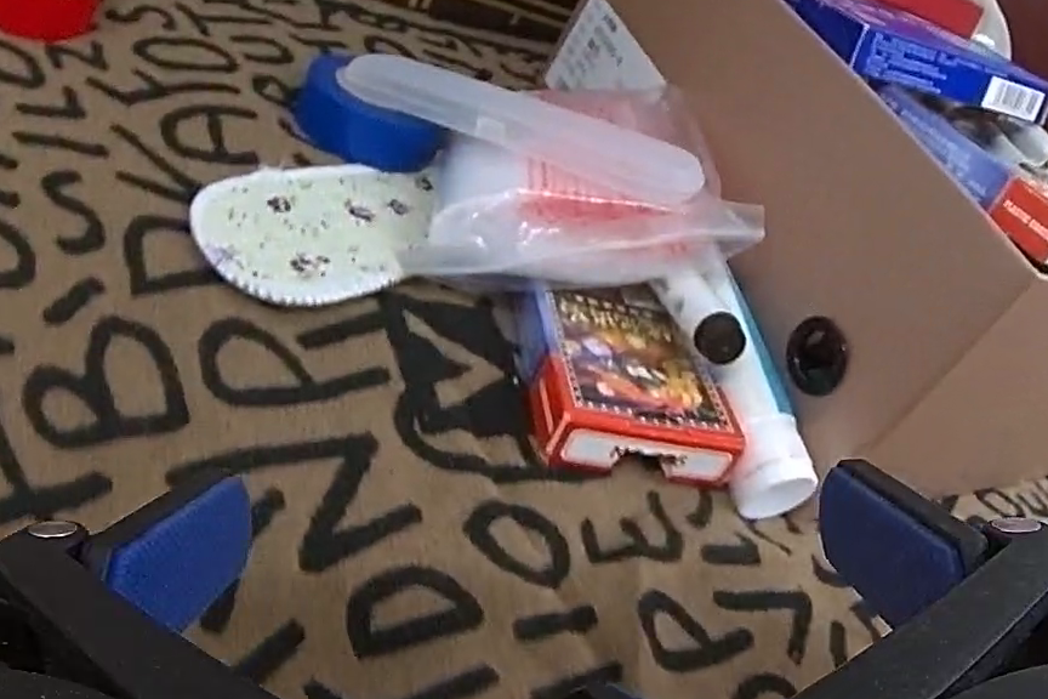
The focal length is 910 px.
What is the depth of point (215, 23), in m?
0.356
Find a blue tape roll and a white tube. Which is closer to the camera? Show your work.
Blue tape roll: pixel (358, 114), depth ≈ 31.5 cm
White tube: pixel (764, 418), depth ≈ 27.9 cm
Compare the depths: 27.9 < 31.5
Answer: white tube
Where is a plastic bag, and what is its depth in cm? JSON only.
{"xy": [576, 211], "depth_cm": 28.4}
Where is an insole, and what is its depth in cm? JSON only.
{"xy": [297, 236], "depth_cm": 27.3}
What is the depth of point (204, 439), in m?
0.208
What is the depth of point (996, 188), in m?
0.278
